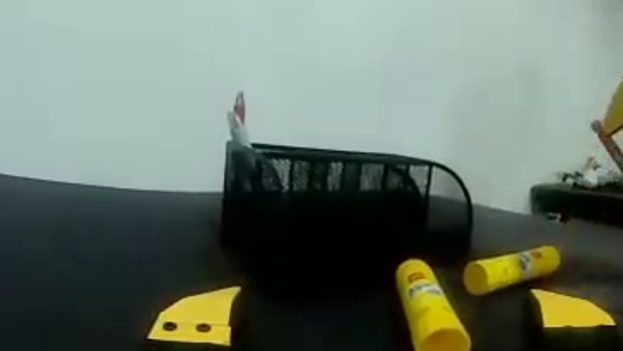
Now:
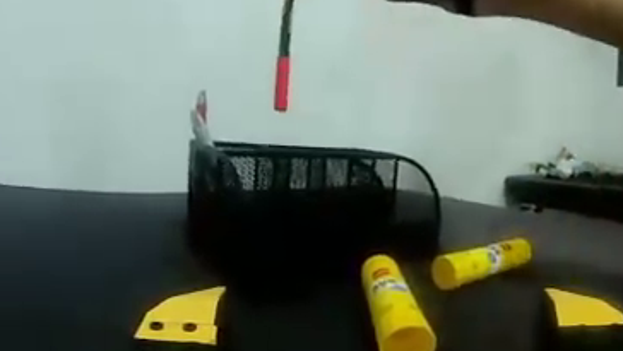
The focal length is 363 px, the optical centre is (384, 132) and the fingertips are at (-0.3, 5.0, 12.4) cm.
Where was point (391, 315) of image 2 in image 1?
[427, 318]
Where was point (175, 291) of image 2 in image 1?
[192, 291]
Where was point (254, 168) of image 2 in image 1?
[290, 170]
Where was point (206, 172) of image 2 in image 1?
[242, 172]
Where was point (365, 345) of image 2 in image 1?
[399, 347]
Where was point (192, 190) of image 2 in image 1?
[227, 190]
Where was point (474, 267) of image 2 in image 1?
[506, 274]
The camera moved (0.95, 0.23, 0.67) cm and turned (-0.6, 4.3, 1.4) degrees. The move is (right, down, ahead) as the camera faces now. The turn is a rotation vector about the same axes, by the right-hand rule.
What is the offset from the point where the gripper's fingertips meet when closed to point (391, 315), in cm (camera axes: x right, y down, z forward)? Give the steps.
In image 1: (427, 318)
Lens distortion: too large to triangulate
Depth ≈ 18.0 cm
Right of the camera ≈ 0.4 cm
Down from the camera ≈ 10.0 cm
Offset = (right, down, depth) - fingertips = (0.4, 10.0, 18.0) - (-0.3, 5.0, 12.4) = (0.7, 5.0, 5.6) cm
Would closing now pinch that exact spot? no
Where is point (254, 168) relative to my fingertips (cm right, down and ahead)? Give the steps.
In image 1: (290, 170)
Lens distortion: small
Corrected for the turn = (290, 170) rotated by (0.6, -4.3, -1.4) degrees = (261, 170)
Parallax in x = 261 - 254 = 7 px, too small to triangulate
Depth ≈ 31.1 cm
Right of the camera ≈ -11.7 cm
Down from the camera ≈ 3.3 cm
Offset = (right, down, depth) - fingertips = (-11.7, 3.3, 31.1) - (-0.3, 5.0, 12.4) = (-11.4, -1.7, 18.7) cm
Would closing now pinch that exact spot? no
